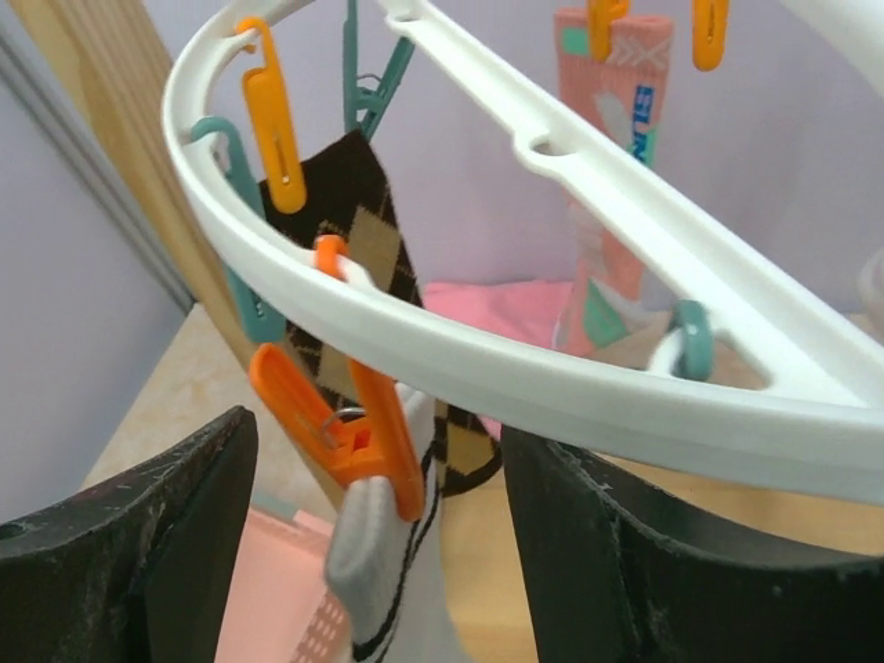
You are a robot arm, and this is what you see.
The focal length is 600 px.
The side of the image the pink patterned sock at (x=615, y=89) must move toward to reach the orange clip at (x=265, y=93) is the left.
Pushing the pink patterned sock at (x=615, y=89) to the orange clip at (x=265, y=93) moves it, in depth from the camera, closer
